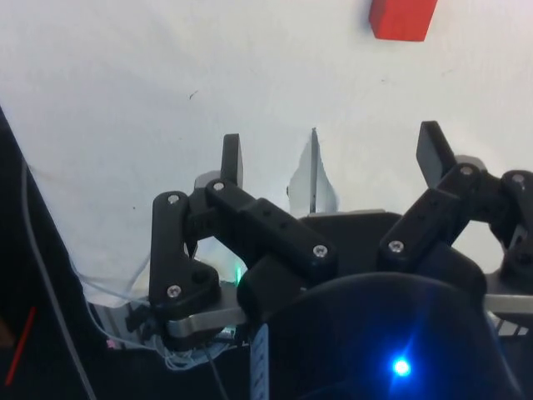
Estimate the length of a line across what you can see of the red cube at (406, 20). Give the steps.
Actual span ≈ 6.0 cm
Edges: (370, 20), (430, 20)
Span in pixels = 430 - 370 = 60 px
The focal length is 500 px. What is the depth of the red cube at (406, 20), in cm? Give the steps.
Depth = focal length * actual span / span in pixels = 500 * 6.0 / 60 = 50.0 cm
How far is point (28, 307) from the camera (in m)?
1.086
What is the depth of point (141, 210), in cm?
73.9
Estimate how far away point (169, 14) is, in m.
0.540
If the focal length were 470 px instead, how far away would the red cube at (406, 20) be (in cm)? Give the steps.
Depth = focal length * actual span / span in pixels = 470 * 6.0 / 60 = 47.0 cm
